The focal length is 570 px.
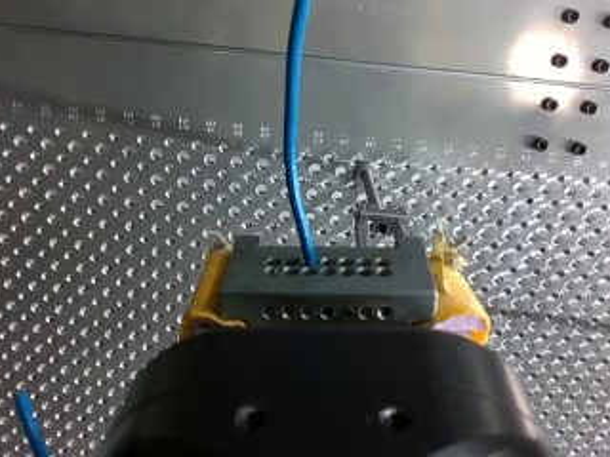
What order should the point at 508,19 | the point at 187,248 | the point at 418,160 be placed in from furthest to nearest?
the point at 187,248 > the point at 418,160 > the point at 508,19

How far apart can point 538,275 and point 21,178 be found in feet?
1.365

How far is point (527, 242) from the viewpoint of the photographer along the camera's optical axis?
0.457 m

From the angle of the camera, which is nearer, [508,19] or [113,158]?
[508,19]

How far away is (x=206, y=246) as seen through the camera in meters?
0.462

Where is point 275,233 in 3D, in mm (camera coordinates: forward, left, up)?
(457, 24, -4)

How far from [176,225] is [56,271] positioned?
0.108m

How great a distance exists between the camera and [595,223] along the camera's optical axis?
45.0 centimetres

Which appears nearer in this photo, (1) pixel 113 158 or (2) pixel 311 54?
(2) pixel 311 54

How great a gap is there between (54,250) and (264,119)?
0.201 m

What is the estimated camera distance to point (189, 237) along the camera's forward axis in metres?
0.460

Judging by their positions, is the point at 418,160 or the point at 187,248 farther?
the point at 187,248

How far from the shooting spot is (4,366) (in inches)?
19.93

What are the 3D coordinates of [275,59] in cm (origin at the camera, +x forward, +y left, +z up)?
(40.9, 2.1, 12.0)

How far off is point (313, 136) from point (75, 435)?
0.353m

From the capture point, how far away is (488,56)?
405 millimetres

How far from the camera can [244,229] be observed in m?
0.457

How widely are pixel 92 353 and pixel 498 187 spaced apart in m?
0.369

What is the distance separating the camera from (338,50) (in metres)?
0.406

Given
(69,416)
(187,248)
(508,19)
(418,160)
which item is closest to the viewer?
(508,19)

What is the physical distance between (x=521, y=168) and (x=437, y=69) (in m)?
0.101

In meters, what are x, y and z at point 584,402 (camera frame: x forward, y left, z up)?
(0.511, -0.254, -0.159)

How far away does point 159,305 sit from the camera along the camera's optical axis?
482 millimetres
